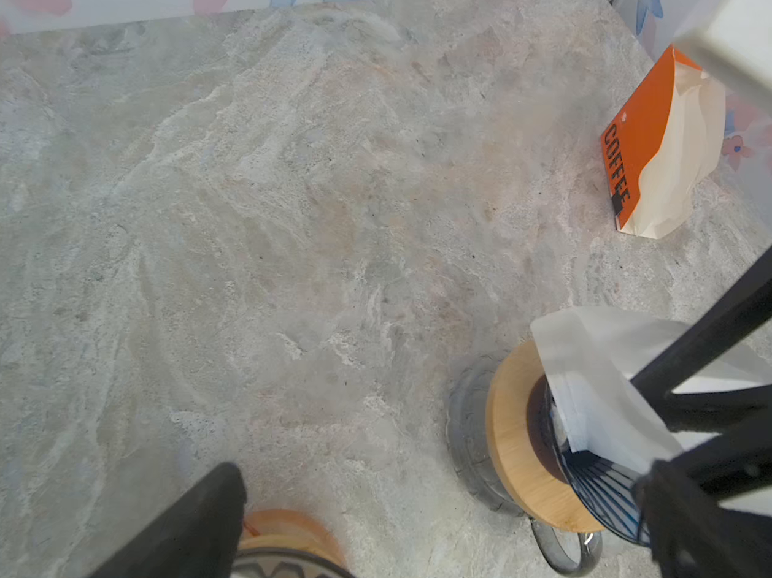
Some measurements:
Prompt: To get my fingers lined up with the orange coffee bag at (x=661, y=143), which way and how far do I move sideways?
Response: 21.2 cm right

Prompt: The orange coffee bag at (x=661, y=143) — depth?
Response: 39.5 cm

